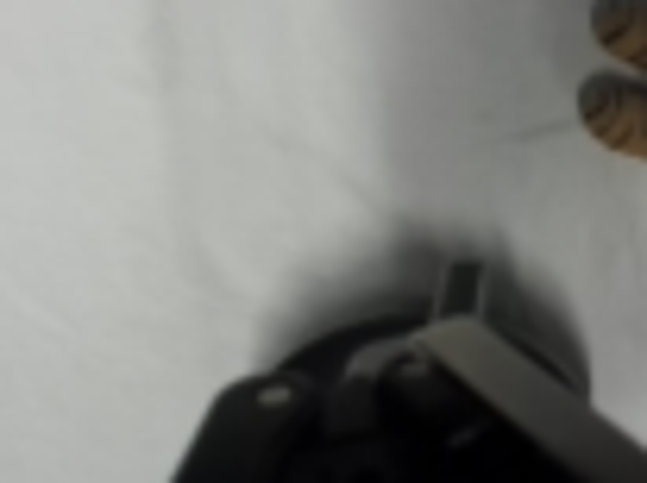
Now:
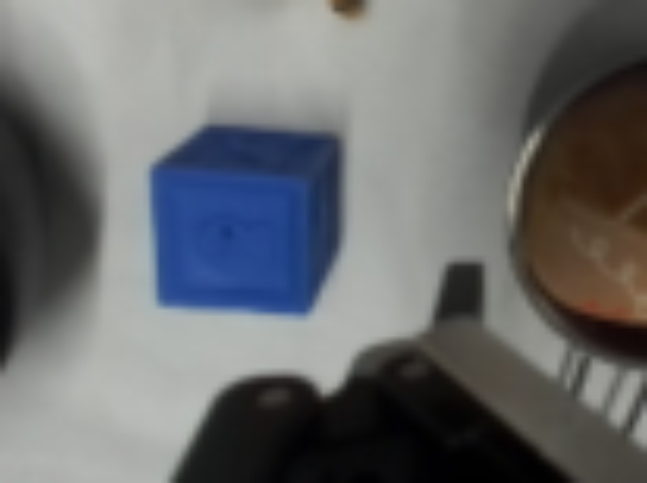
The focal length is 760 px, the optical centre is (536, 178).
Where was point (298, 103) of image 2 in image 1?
out of view
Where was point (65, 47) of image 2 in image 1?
[553, 273]
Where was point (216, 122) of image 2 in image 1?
out of view
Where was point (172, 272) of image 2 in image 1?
out of view
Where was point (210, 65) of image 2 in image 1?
out of view
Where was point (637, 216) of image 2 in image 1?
out of view
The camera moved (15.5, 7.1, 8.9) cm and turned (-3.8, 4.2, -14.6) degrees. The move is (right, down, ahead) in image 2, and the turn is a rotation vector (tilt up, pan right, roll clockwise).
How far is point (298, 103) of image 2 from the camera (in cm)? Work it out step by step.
Match in image 1: out of view, so can't triangulate
Depth by eye ≈ 30.5 cm
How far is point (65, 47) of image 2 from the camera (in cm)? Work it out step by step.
Match in image 1: (553, 273)
Lens distortion: small
Corrected for the turn = (553, 273) rotated by (3.8, -4.2, 14.6) degrees = (480, 217)
Parallax in x = 480 − 65 = 415 px
Pixels from centre = 480 − 536 = -56 px
Depth = (focal length × move right − pixels from centre × move ahead) / parallax = (760 × 15.5 − (-56) × 8.9) / 415 = (11780 − (-498.4)) / 415 = 12278.4 / 415 = 29.6 cm
